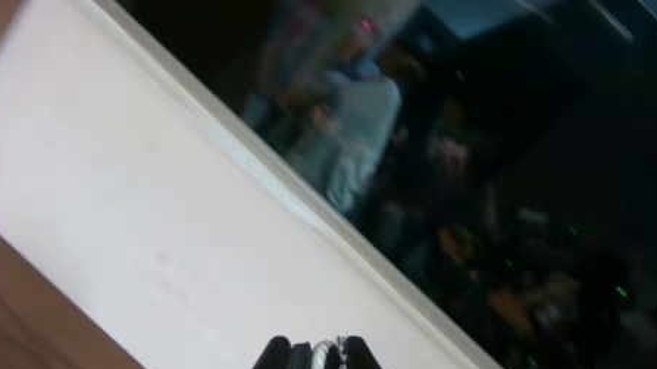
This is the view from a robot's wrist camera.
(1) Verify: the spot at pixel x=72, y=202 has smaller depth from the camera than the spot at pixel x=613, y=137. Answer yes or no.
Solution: Yes
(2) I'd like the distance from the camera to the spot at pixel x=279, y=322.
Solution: The camera's distance to the spot at pixel x=279, y=322 comes out to 664 mm.
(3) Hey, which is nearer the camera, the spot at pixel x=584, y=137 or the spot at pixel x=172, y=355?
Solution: From the camera's viewpoint, the closer of the spot at pixel x=584, y=137 and the spot at pixel x=172, y=355 is the spot at pixel x=172, y=355.
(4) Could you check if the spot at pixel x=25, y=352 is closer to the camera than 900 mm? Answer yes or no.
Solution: Yes
